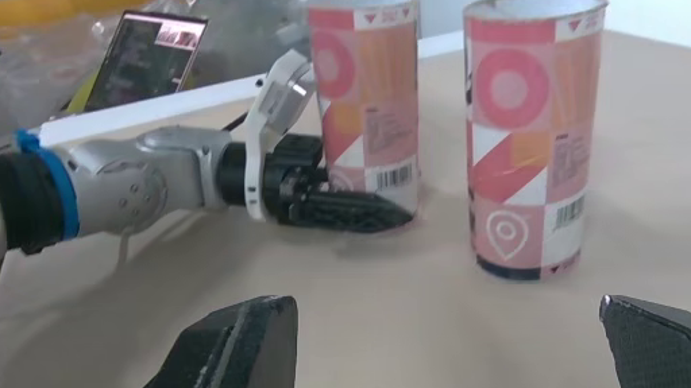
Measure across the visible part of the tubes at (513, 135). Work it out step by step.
Physical size: about 6.3 cm
Endpoints: (467, 135), (591, 135)
Size in the image = 591 - 467 = 124 px
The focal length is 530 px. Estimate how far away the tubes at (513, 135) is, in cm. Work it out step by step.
Distance from the camera = focal length * physical size / size in the image = 530 * 6.3 / 124 = 26.9 cm
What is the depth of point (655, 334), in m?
0.083
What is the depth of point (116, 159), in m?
0.333
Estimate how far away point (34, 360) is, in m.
0.297
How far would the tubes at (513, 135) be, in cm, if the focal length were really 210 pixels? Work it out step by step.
Distance from the camera = focal length * physical size / size in the image = 210 * 6.3 / 124 = 10.7 cm
